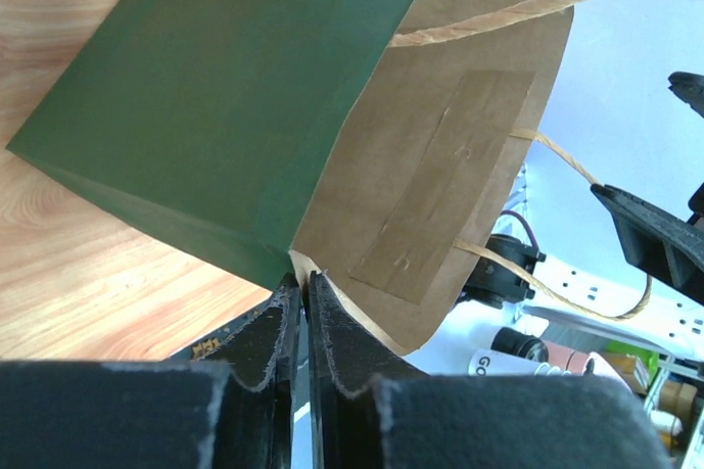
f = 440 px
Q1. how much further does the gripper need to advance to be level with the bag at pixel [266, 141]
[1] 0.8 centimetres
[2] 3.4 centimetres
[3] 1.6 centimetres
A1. [2]

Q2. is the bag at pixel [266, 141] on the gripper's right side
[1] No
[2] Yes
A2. [1]

